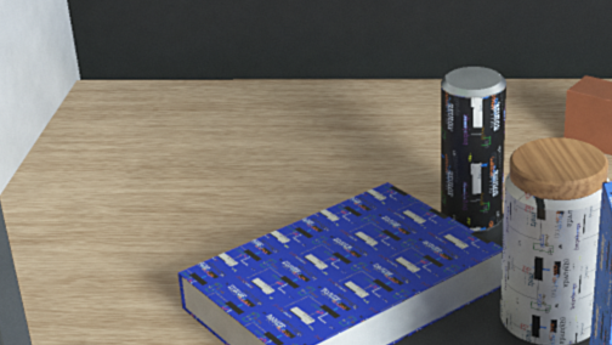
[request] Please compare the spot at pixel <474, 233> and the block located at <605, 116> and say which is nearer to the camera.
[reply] The spot at pixel <474, 233>.
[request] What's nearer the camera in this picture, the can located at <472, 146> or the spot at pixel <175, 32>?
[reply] The can located at <472, 146>.
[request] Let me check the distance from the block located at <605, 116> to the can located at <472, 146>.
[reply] 20.1 cm.
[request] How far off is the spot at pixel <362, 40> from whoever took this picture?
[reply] 133.8 cm.
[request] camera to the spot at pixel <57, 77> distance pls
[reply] 128.0 cm.
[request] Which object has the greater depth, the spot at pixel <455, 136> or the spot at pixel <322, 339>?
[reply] The spot at pixel <455, 136>.
